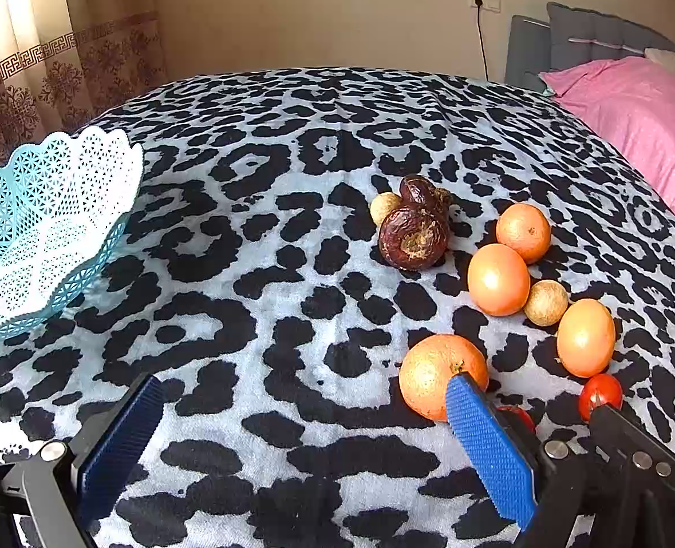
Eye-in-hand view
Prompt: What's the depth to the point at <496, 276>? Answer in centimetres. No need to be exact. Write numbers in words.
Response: Eighteen centimetres

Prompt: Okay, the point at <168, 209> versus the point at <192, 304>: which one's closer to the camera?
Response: The point at <192, 304>

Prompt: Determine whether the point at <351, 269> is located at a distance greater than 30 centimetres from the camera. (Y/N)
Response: N

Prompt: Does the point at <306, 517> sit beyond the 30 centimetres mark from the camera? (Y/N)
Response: N

